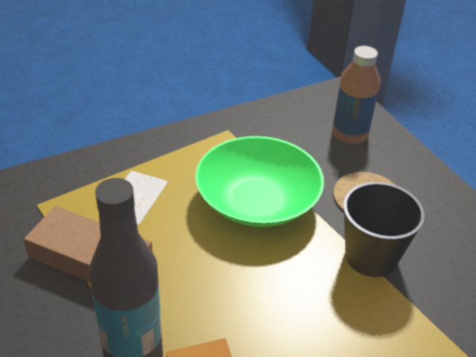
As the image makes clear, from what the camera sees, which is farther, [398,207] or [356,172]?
[356,172]

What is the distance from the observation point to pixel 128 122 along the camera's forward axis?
79.89 inches

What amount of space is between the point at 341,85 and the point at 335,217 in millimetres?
191

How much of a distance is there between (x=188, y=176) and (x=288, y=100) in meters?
0.233

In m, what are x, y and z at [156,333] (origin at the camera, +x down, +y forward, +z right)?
(0.147, 0.627, -0.077)

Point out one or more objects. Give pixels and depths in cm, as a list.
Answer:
- bottle (124,277): 55.5 cm
- cup (381,219): 78.9 cm

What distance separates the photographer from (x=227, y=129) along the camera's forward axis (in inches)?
37.85

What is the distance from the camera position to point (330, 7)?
216.8 centimetres

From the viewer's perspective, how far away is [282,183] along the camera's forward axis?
871mm

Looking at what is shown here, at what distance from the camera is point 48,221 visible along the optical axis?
766mm

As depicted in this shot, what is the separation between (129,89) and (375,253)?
5.127ft

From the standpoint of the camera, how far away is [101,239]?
1.798 feet

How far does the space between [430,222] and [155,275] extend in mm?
409

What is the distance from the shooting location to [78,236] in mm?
750

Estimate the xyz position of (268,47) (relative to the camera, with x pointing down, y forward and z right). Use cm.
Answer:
(-47.0, 238.4, 11.1)

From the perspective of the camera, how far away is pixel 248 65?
229.2 cm

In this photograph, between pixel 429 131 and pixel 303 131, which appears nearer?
pixel 303 131

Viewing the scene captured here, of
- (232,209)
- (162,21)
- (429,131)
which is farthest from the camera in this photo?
(162,21)
